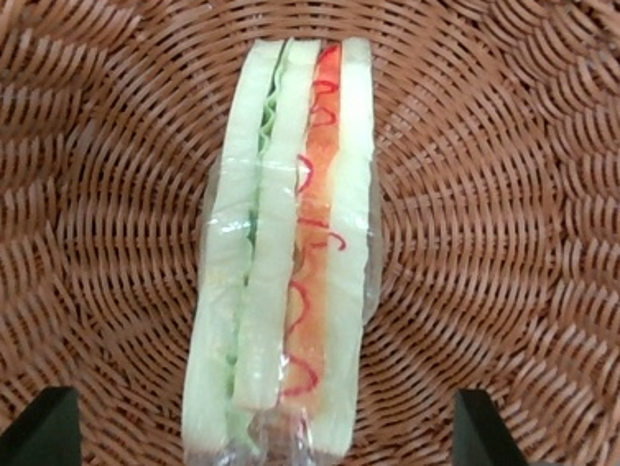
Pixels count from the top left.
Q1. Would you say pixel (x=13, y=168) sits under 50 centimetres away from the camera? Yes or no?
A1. Yes

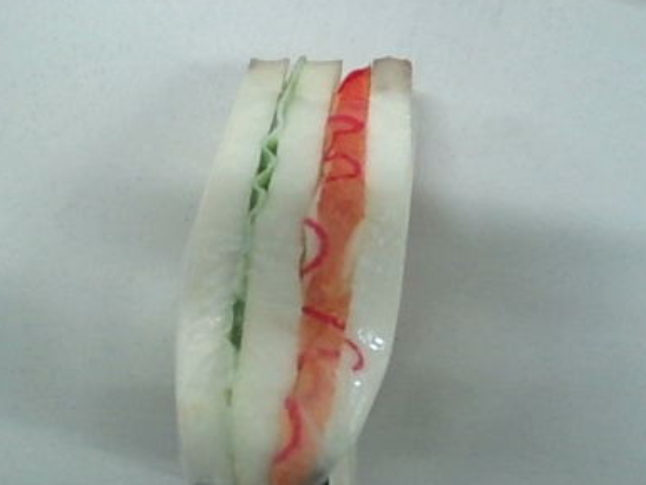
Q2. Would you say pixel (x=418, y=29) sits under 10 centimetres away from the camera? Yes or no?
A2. No

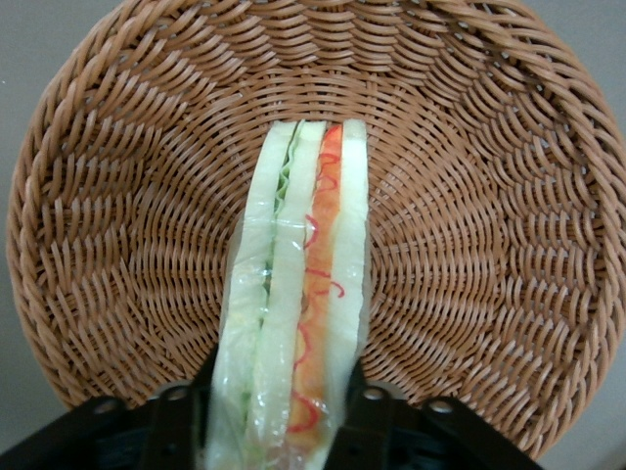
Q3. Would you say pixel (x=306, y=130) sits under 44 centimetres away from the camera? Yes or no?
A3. Yes

